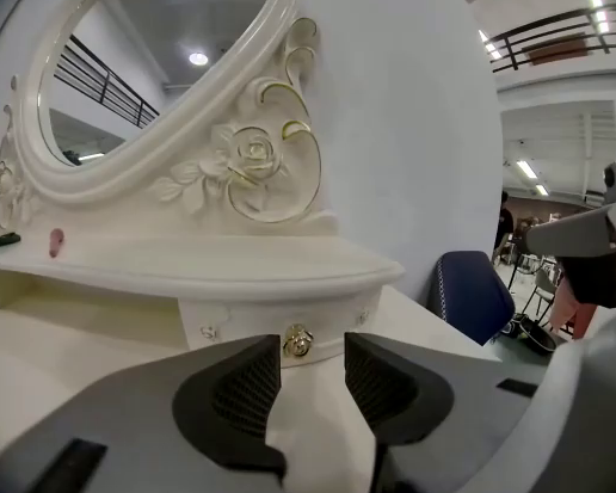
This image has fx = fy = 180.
Of the spot at pixel (339, 97) and the spot at pixel (199, 160), the more remote from the camera is the spot at pixel (339, 97).
The spot at pixel (466, 294) sits 35.6cm from the camera.
The depth of the spot at pixel (231, 225) is 21.3cm.
The image puts the spot at pixel (417, 188) at a depth of 31.9cm.
The image puts the spot at pixel (185, 112) at a depth of 15.4cm.
The straight-line distance between the spot at pixel (466, 294) and the spot at pixel (339, 97) is 51.5cm.
The distance between the camera and the spot at pixel (371, 235) comes out to 31.4cm.
